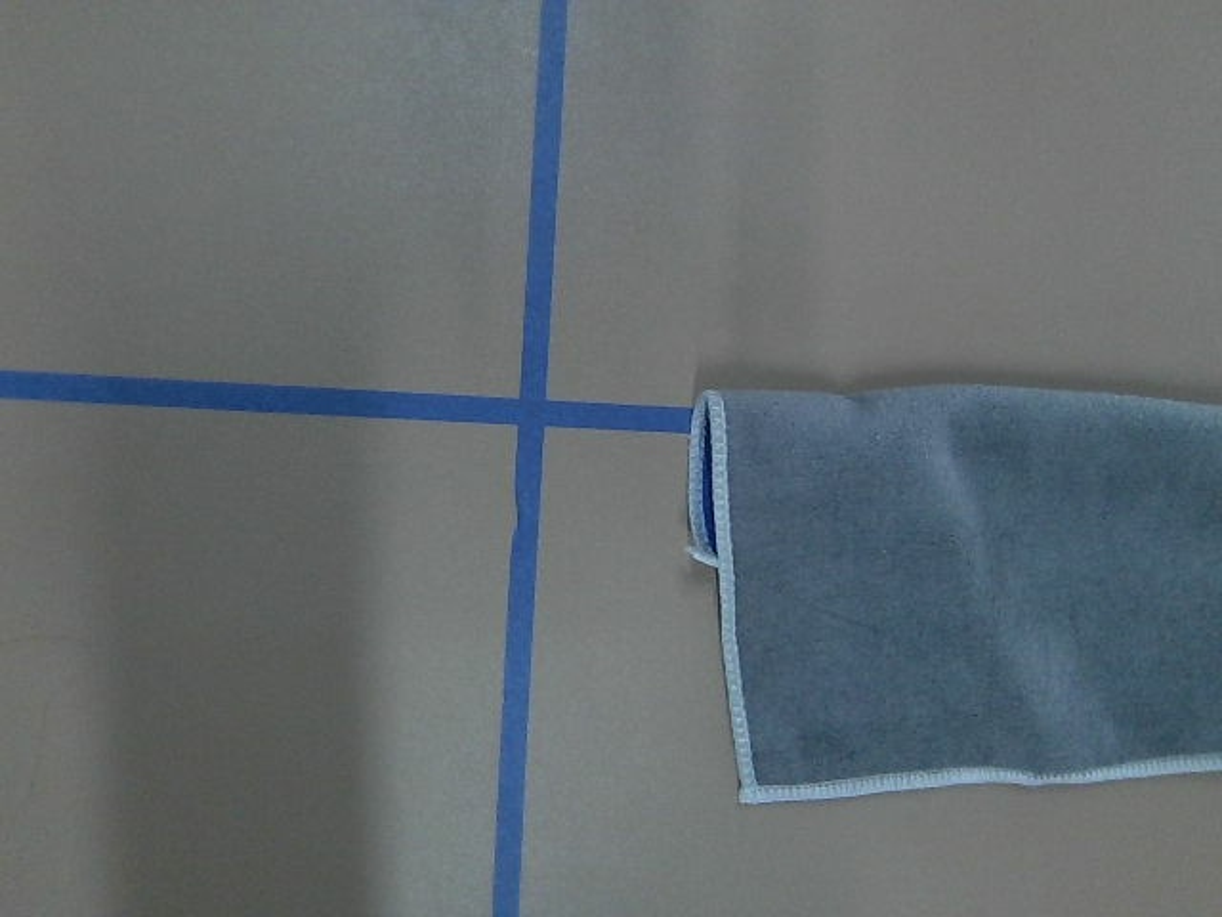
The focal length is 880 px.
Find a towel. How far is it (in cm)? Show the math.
Location: (969, 574)
Opposite edges: (953, 386), (963, 781)
Size in pixels = √((963 − 953)² + (781 − 386)²) = 395 px
True size ≈ 15.7 cm
Depth = focal length × true size / size in pixels = 880 × 15.7 / 395 = 35.0 cm
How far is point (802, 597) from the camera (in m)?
0.342
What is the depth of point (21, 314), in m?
0.312
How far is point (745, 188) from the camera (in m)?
0.341
